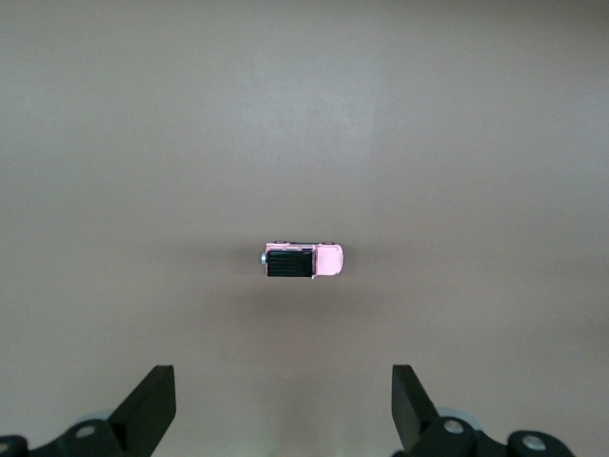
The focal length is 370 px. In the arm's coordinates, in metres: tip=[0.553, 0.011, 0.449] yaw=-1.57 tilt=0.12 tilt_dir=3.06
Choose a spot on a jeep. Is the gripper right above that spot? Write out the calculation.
Jeep: at (303, 262)
Spot straight below the gripper: (303, 214)
Offset right in the picture ≈ -0.001 m
Offset up in the picture ≈ -0.068 m
Picture right, in the arm's axes = (cos(yaw), sin(yaw)) = (cos(-1.57), sin(-1.57)) = (0.001, -1.000)
Picture up, in the arm's axes = (-sin(yaw), cos(yaw)) = (1.000, 0.001)
Move = offset right × picture right + offset up × picture up = -0.001 × (0.001, -1.000) + (-0.068) × (1.000, 0.001) = (-0.068, 0.001) m
Goal = tip + move = (0.553, 0.011) + (-0.068, 0.001) = (0.485, 0.012) m
Length of the move = √((-0.068)² + 0.001²) = 0.068 m
Lined up (within 0.02 m)? 0.068 ≥ 0.02, so no
